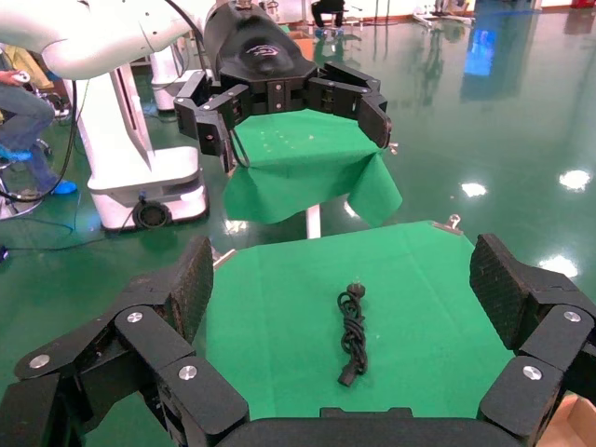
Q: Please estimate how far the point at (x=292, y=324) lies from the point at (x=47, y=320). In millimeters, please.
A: Approx. 1348 mm
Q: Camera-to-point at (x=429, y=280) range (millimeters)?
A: Approx. 799 mm
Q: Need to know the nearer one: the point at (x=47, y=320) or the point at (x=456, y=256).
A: The point at (x=456, y=256)
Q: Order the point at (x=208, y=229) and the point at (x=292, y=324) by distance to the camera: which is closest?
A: The point at (x=292, y=324)
